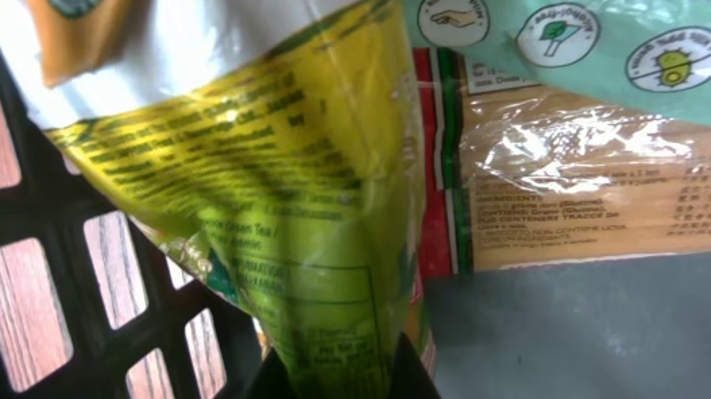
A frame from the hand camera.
Question: For this image, determine the depth of the spot at <282, 395>. (in centimetres) Roughly is fine.
Answer: 7

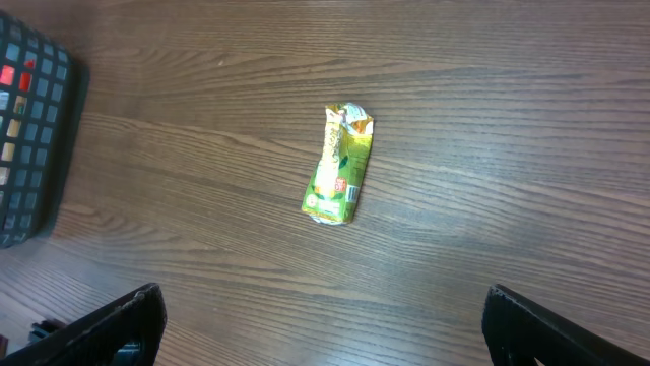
Question: For this image, determine the depth of the spot at <239, 182>. (in centimetres) Roughly is fine.
Answer: 46

